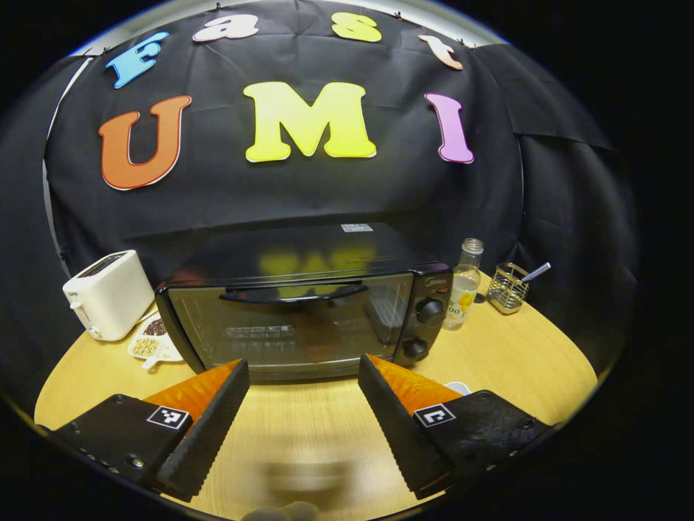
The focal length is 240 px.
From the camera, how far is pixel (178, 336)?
20.6 centimeters
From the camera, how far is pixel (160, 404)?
5.9 centimeters
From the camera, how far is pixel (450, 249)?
74.6 centimeters
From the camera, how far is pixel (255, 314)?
21.7 centimeters
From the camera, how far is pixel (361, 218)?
61.3 centimeters
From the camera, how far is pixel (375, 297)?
23.7 centimeters
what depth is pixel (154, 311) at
37.4 centimeters
